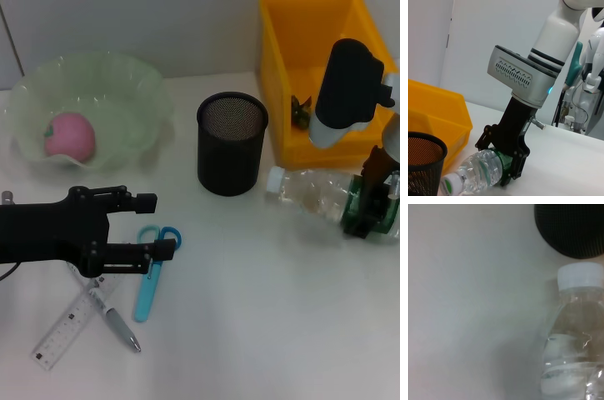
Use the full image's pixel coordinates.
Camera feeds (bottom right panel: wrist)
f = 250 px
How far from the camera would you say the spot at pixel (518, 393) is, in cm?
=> The camera is 18.3 cm from the spot at pixel (518, 393).
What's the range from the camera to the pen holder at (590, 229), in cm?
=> Its depth is about 16.0 cm.
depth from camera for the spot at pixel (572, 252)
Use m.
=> 0.196 m.
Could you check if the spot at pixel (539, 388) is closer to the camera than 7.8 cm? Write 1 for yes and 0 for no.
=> 0
